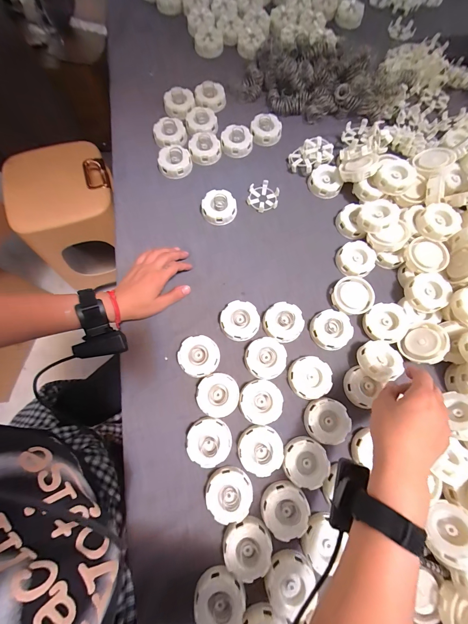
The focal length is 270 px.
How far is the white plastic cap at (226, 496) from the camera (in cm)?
36.2
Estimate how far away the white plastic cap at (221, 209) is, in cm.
48.3
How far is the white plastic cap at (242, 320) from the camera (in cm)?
43.1
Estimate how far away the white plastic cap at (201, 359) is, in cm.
41.3
